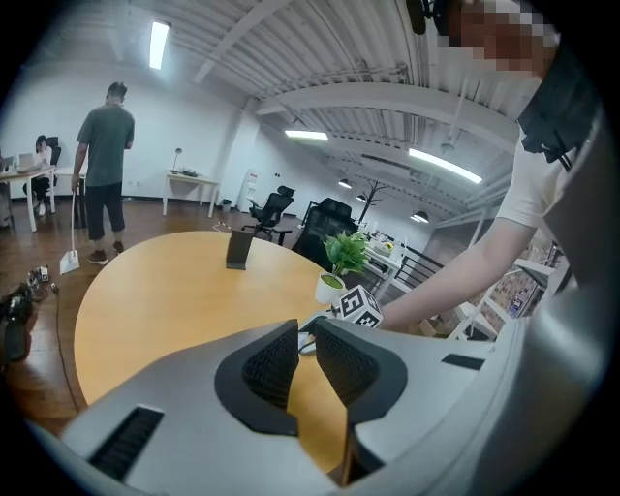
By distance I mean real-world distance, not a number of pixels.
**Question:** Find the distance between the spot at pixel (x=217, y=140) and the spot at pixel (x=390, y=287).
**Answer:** 560.3 cm

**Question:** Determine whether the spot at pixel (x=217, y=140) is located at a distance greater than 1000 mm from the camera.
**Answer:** yes

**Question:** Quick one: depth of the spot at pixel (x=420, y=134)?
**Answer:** 196.9 cm

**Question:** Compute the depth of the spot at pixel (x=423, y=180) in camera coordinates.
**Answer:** 327.7 cm

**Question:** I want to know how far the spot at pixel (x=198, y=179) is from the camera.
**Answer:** 226.2 cm

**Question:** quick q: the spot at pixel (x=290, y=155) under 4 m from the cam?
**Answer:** no

